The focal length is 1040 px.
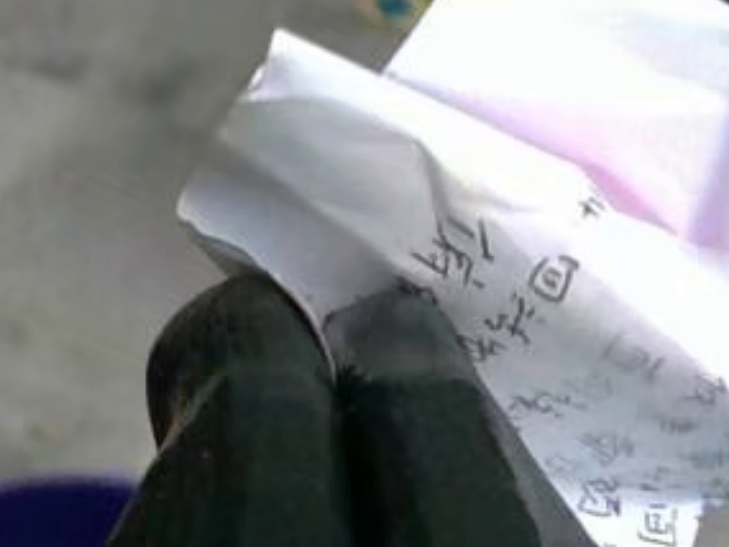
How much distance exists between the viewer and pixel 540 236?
0.092 metres

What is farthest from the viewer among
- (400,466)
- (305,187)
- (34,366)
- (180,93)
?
(180,93)

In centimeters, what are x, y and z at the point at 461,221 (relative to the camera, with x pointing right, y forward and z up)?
(0.8, 9.2, 0.4)

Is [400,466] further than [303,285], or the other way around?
[303,285]

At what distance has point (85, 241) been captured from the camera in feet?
3.108

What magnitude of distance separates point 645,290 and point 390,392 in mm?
31

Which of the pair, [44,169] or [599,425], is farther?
[44,169]

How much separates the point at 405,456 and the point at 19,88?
1.063 m

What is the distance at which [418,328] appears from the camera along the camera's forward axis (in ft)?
0.286

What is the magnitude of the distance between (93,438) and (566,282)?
2.597ft

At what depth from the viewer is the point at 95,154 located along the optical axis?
1.014 meters

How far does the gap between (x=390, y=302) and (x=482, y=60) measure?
27 mm

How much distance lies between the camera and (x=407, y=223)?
0.093m

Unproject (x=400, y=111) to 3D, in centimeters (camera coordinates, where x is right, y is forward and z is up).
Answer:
(0.3, 9.1, 1.4)

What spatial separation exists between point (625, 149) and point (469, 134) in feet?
0.070

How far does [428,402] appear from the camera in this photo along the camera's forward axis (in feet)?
0.238

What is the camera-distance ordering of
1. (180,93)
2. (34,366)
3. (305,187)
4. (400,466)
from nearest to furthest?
1. (400,466)
2. (305,187)
3. (34,366)
4. (180,93)

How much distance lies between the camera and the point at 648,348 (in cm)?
9.6

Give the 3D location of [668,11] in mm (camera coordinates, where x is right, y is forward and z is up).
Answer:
(28, 104, 25)

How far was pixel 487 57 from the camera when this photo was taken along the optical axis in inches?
4.09

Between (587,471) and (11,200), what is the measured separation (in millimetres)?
923

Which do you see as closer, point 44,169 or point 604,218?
point 604,218

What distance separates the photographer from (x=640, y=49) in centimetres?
10.4
